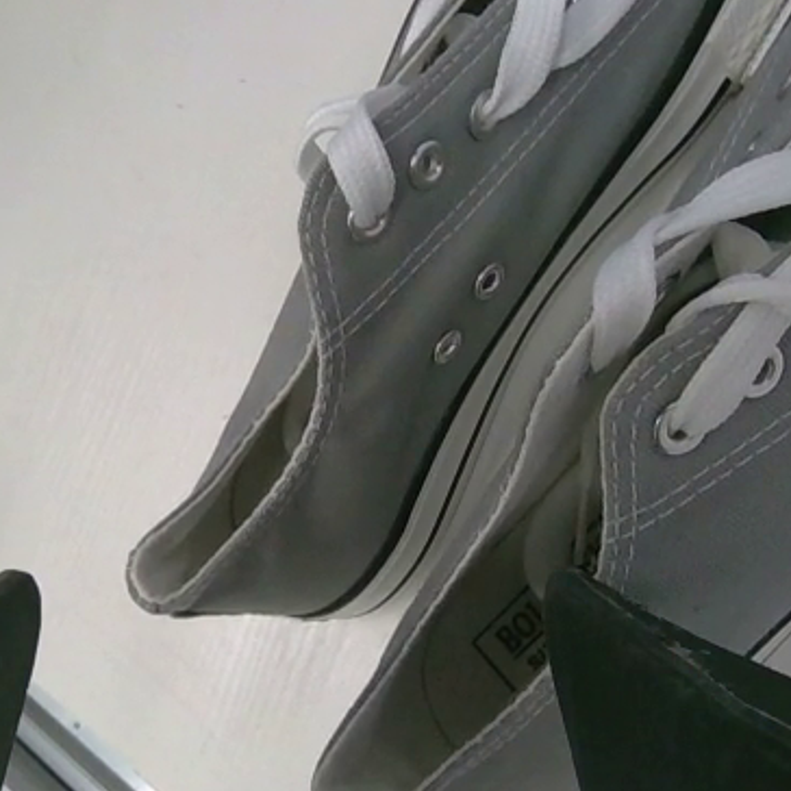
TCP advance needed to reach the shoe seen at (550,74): 4 in
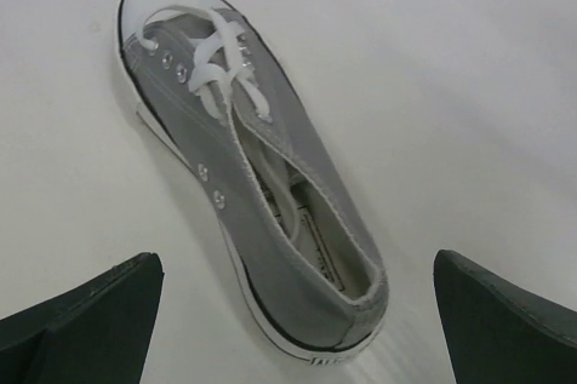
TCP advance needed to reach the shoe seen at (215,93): 3 in
